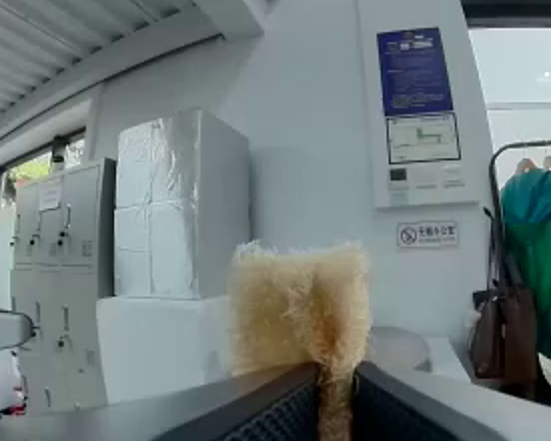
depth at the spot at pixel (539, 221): 82.6cm
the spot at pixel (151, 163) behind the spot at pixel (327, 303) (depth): 104.0cm
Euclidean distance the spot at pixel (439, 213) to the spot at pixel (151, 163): 115.3cm
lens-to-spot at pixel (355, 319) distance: 10.4cm
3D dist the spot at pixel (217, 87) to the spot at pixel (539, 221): 167.4cm
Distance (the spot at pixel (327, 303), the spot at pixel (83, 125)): 300.5cm
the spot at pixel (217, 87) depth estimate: 162.1cm
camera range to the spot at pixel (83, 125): 244.2cm
